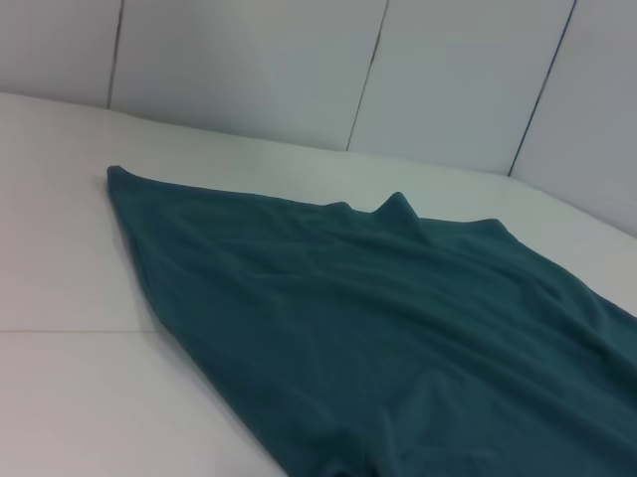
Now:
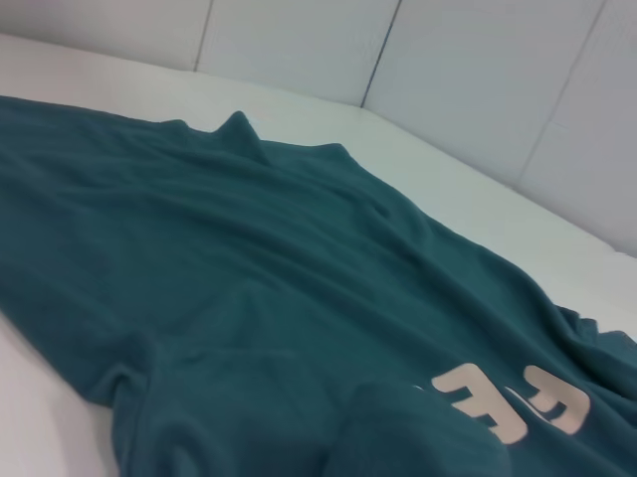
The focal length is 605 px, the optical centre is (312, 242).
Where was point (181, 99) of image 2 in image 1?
[339, 180]
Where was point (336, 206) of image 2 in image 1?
[503, 287]
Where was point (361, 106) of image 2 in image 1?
[509, 175]
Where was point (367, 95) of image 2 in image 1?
[515, 164]
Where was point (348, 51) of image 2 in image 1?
[496, 122]
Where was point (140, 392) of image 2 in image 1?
out of view
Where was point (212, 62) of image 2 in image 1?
[362, 140]
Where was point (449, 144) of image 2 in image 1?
[609, 213]
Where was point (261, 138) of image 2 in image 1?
[419, 216]
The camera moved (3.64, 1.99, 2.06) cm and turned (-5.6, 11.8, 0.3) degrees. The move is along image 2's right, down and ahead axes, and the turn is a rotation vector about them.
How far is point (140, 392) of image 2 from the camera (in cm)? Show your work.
Match in image 1: out of view, so can't triangulate
Depth ≈ 24.2 cm
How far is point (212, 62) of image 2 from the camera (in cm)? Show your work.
Match in image 1: (362, 140)
Lens distortion: small
With the camera's turn undone = (362, 140) rotated by (5.6, -11.8, -0.3) degrees = (236, 77)
Disparity in x = 236 - 212 = 24 px
Pixels from centre = 236 - 312 = -76 px
Depth = (focal length * move right - pixels from centre * move ahead) / disparity = (605 * 3.64 - (-76) * 2.06) / 24 = (2202.2 - (-156.56)) / 24 = 2358.76 / 24 = 98.3 cm
